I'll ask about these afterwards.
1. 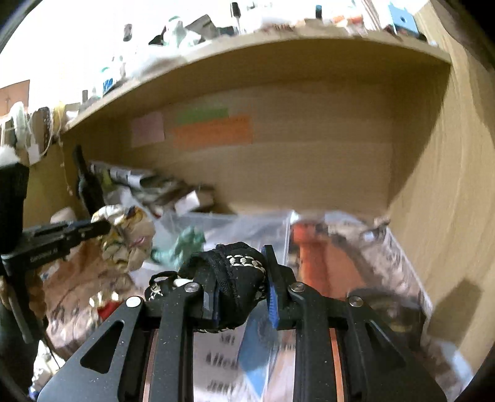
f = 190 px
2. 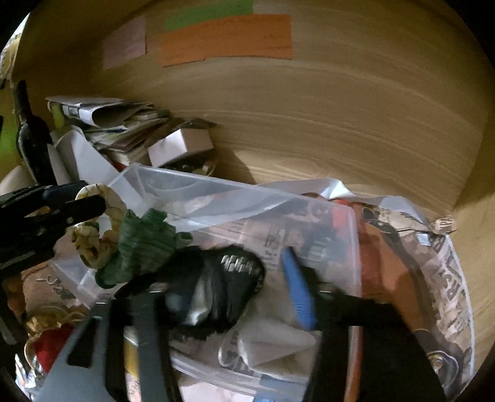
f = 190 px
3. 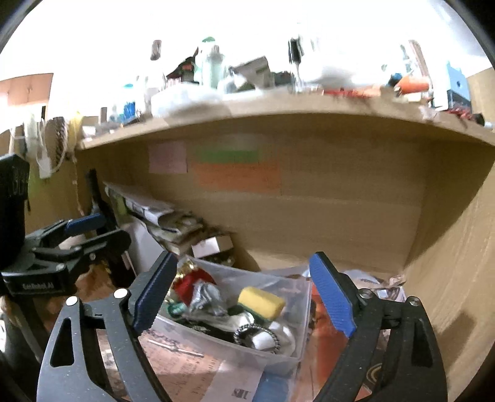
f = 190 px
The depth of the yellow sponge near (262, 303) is 241mm.
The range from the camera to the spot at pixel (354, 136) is 290mm.
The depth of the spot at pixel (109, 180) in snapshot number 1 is 396mm.
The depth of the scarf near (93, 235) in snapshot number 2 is 135mm.
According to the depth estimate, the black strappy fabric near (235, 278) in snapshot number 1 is 95mm from the camera.
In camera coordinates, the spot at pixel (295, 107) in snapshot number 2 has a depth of 212mm.
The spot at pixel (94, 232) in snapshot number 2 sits 136mm from the camera.
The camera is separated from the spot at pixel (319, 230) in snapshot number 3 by 374mm.
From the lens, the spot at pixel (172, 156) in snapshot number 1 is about 475mm away.
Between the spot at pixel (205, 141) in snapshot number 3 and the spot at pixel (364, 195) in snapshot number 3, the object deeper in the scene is the spot at pixel (205, 141) in snapshot number 3.
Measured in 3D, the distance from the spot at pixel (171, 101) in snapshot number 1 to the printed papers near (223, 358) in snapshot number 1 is 500mm.
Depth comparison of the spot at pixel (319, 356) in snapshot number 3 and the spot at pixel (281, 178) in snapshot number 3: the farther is the spot at pixel (281, 178) in snapshot number 3.
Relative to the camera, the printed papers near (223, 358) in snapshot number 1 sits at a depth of 176mm.
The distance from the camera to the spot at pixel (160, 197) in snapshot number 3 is 528mm.
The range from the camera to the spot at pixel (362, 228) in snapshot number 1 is 382mm.
